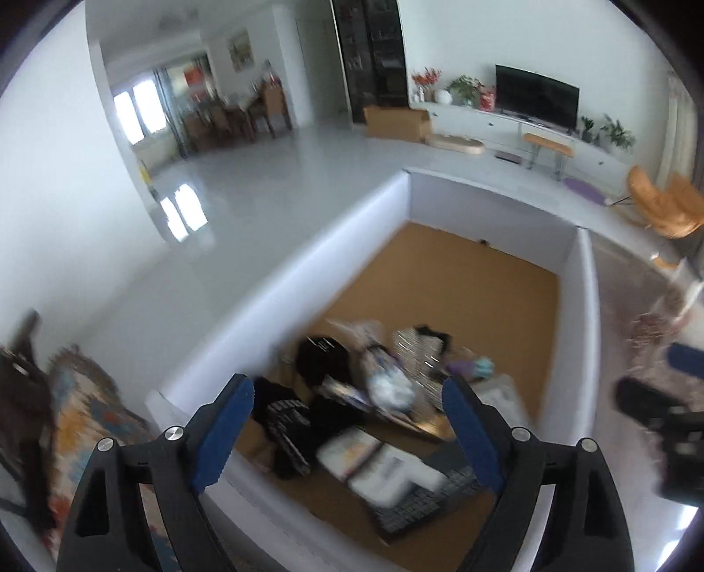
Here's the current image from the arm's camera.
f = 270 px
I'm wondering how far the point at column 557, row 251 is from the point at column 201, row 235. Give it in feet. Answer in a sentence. The estimated distance from the point at column 557, row 251 to the point at column 201, row 235 is 6.7 ft.
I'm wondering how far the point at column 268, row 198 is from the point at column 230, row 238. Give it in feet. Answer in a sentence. The estimated distance from the point at column 268, row 198 to the point at column 230, row 238 is 1.8 ft.
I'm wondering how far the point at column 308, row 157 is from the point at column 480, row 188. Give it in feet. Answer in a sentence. The estimated distance from the point at column 308, row 157 to the point at column 480, row 188 is 8.4 ft.
